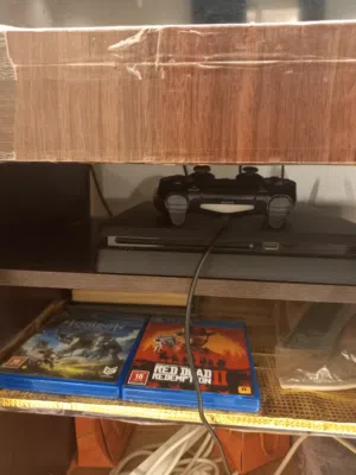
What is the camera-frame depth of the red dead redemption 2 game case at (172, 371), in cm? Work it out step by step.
Edge pixels: (122, 385), (260, 396)
True size across the view: about 16.9 cm
Size in the image = sqrt((260 - 122)^2 + (396 - 385)^2) = 138 px
Focal length: about 340 px
Distance from the camera = focal length * true size / size in the image = 340 * 16.9 / 138 = 41.6 cm
